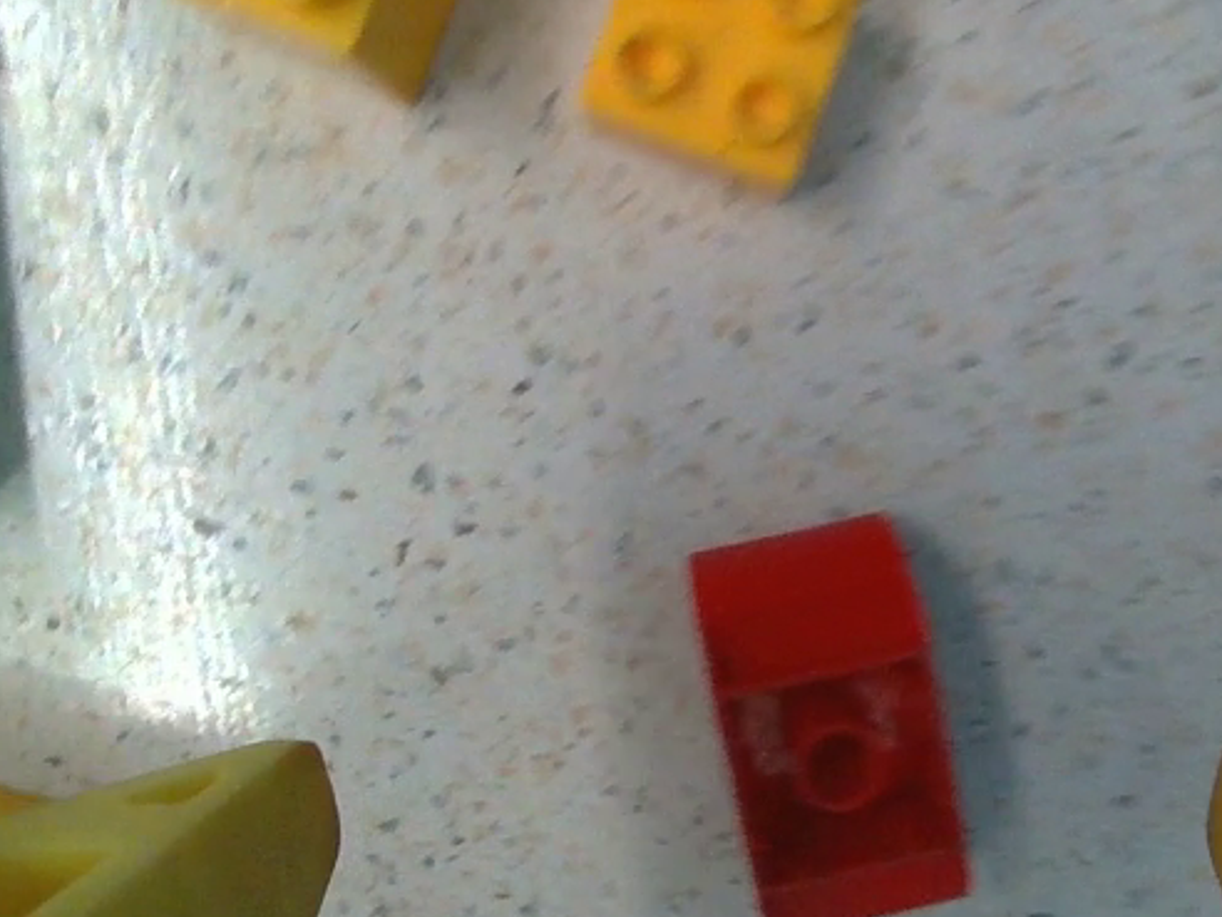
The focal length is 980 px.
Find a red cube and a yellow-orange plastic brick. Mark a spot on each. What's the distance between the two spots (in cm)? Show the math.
Red cube: pixel (810, 617), depth ≈ 13.9 cm
Yellow-orange plastic brick: pixel (716, 63), depth ≈ 13.1 cm
Difference in the image plane ≈ 7.7 cm
Depth difference = 13.9 − 13.1 = 0.8 cm
Distance = √(difference in the image plane² + depth difference²) = √(7.7² + 0.8²) = 7.7 cm
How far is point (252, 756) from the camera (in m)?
0.08
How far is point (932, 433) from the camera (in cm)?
15.8
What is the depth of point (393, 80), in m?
0.14
